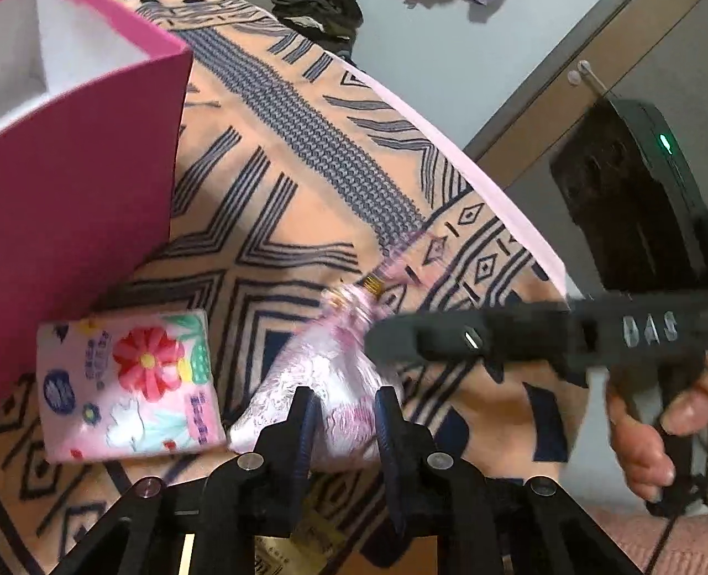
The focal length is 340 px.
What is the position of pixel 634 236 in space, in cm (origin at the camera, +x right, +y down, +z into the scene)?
(12.5, -2.5, 11.3)

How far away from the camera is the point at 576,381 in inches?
9.91

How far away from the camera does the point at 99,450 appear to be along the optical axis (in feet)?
0.272

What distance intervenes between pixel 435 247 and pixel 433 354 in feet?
0.463

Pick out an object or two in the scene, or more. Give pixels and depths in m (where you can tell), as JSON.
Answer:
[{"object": "floral tissue pack", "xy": [130, 379], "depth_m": 0.098}, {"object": "wardrobe door", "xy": [677, 59]}, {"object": "open magenta box", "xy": [30, 187]}, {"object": "wall", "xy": [428, 37], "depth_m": 1.072}, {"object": "pink silky drawstring pouch", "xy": [335, 379], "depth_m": 0.123}]

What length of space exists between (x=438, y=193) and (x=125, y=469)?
0.285 m

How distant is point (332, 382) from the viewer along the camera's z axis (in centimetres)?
12.2

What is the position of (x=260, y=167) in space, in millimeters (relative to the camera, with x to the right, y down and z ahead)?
(-59, -78, 203)

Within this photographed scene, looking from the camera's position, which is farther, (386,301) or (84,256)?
(386,301)

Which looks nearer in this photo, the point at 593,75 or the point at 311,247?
the point at 311,247

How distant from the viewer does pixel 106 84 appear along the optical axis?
57 mm

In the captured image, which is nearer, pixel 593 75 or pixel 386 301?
pixel 386 301

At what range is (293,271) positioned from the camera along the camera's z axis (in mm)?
180

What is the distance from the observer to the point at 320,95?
0.268 m

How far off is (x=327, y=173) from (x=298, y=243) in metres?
0.068

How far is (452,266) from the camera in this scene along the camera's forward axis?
0.238 metres

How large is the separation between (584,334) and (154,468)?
16.2cm

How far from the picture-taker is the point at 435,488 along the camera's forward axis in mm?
70
